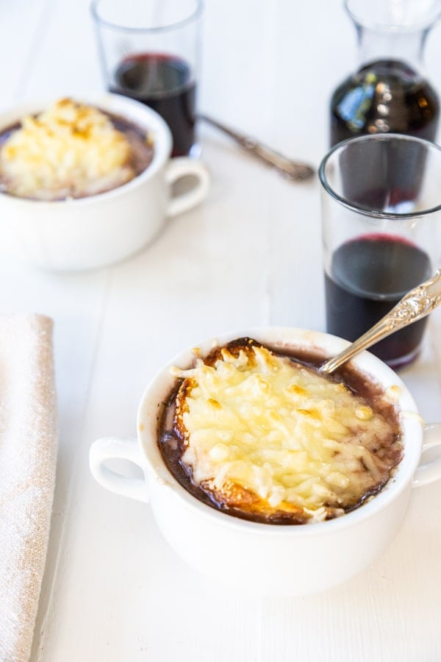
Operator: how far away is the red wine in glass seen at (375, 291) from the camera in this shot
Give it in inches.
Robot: 25.3in.
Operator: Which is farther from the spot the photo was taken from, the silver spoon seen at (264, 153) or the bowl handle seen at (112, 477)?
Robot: The silver spoon.
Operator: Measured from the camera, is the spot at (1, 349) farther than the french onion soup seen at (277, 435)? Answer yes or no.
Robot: Yes.
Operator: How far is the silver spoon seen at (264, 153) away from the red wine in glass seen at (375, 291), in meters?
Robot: 0.210m.
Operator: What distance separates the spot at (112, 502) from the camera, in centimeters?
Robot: 61.1cm.
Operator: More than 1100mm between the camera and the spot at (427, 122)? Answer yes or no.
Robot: No.
